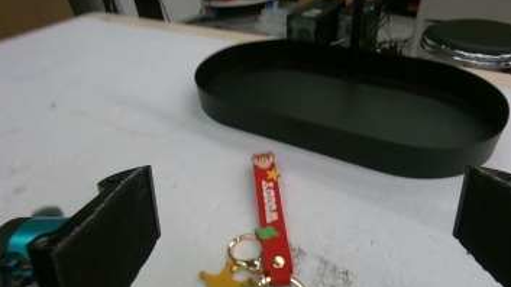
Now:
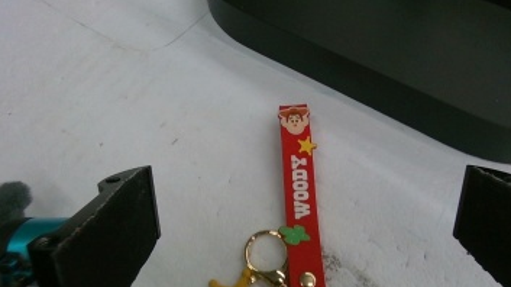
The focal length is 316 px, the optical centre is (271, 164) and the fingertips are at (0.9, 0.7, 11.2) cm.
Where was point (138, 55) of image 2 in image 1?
[148, 137]
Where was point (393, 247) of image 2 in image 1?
[345, 238]
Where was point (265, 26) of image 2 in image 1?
[240, 107]
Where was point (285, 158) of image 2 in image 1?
[257, 183]
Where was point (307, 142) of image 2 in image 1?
[273, 172]
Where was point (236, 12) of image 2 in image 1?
[218, 101]
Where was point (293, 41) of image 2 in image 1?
[260, 114]
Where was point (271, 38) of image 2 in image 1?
[245, 115]
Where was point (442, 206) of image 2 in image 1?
[380, 209]
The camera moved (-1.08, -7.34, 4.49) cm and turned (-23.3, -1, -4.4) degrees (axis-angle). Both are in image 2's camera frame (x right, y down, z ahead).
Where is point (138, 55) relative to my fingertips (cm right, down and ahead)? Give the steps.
Same point in image 1: (148, 137)
Lens distortion: small
With the camera's turn undone = (148, 137) rotated by (23.3, 1, 4.4) degrees = (146, -16)
Parallax in y = -16 − 55 = -71 px
Pixels from centre = -16 − 164 = -180 px
Depth = (focal length × move down − pixels from centre × move ahead) / parallax = (316 × (-7.34) − (-180) × 4.49) / (-71) = (-2319.44 − (-808.2)) / (-71) = -1511.24 / (-71) = 21.3 cm
Right of the camera = (x − centre x) × depth / focal length = (138 − 271) × 21.3 / 316 = -9.0 cm
Down from the camera = (y − centre y) × depth / focal length = (55 − 164) × 21.3 / 316 = -7.3 cm
Offset = (right, down, depth) − fingertips = (-9.0, -7.3, 21.3) − (0.9, 0.7, 11.2) = (-9.9, -8.0, 10.1) cm
Is that point where the fingertips would close? no
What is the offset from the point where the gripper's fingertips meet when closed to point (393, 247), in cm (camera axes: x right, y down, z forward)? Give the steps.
Same point in image 1: (345, 238)
Lens distortion: small
With the camera's turn undone = (345, 238) rotated by (23.3, 1, 4.4) degrees = (349, 113)
Parallax in y = 113 − 247 = -134 px
Pixels from centre = 113 − 164 = -51 px
Depth = (focal length × move down − pixels from centre × move ahead) / parallax = (316 × (-7.34) − (-51) × 4.49) / (-134) = (-2319.44 − (-228.99)) / (-134) = -2090.45 / (-134) = 15.6 cm
Right of the camera = (x − centre x) × depth / focal length = (393 − 271) × 15.6 / 316 = 6.0 cm
Down from the camera = (y − centre y) × depth / focal length = (247 − 164) × 15.6 / 316 = 4.1 cm
Offset = (right, down, depth) − fingertips = (6.0, 4.1, 15.6) − (0.9, 0.7, 11.2) = (5.1, 3.4, 4.4) cm
Is that point where the fingertips would close? no
